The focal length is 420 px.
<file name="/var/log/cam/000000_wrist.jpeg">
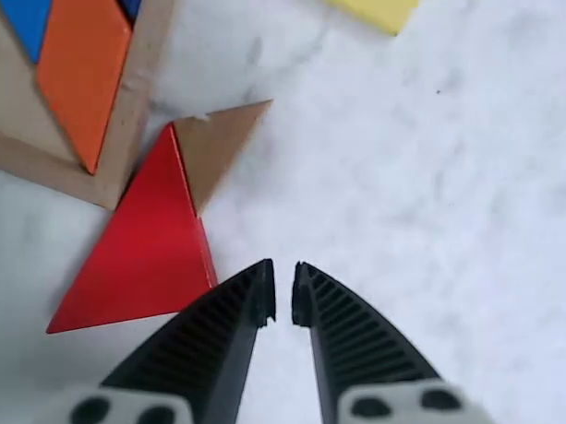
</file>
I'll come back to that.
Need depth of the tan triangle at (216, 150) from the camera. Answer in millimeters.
approx. 141 mm
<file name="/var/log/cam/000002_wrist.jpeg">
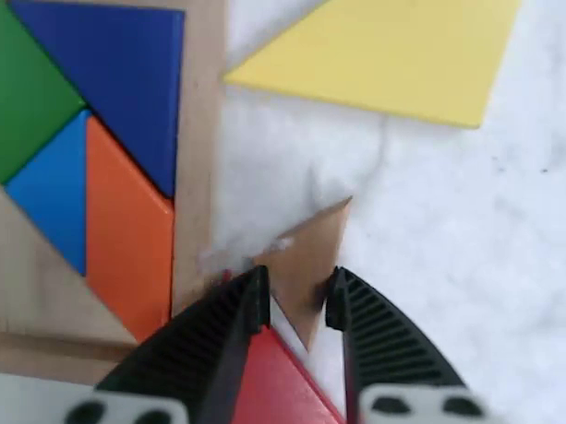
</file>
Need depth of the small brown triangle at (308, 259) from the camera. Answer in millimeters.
approx. 119 mm
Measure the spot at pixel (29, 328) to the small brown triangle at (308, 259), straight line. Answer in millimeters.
approx. 95 mm
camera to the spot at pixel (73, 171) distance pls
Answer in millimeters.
approx. 114 mm
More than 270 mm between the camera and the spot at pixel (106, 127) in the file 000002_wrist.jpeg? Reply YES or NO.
NO
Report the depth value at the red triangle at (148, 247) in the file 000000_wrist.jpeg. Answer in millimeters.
approx. 150 mm
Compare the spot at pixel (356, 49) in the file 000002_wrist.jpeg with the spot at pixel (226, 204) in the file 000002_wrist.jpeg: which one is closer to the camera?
the spot at pixel (356, 49) in the file 000002_wrist.jpeg
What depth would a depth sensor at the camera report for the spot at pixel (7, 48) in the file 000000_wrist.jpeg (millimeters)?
approx. 134 mm
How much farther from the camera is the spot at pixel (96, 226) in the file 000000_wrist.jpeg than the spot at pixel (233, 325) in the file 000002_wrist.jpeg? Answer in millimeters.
55 mm
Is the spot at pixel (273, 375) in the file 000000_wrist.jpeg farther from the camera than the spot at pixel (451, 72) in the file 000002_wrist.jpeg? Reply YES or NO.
YES
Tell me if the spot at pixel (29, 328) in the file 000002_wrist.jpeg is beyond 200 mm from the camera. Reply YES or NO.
NO
